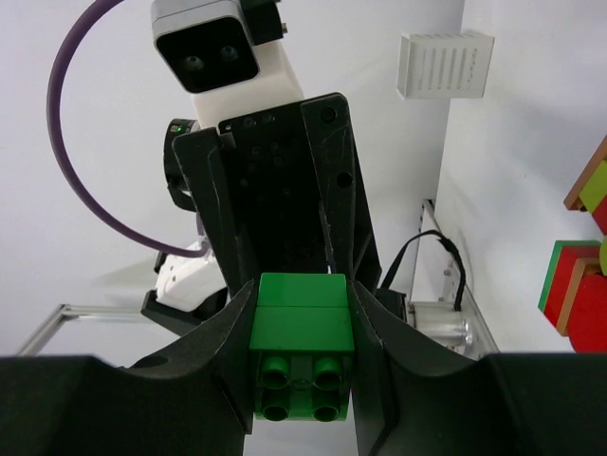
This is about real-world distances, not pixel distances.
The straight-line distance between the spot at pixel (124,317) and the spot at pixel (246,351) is one thousand millimetres.
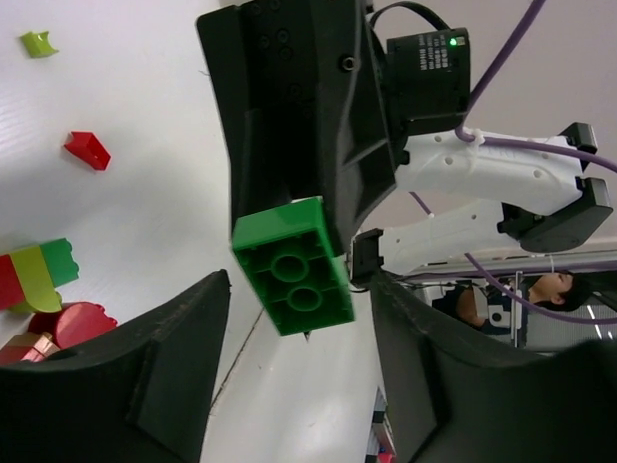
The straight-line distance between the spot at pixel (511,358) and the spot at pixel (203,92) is four hundred ninety-nine millimetres.
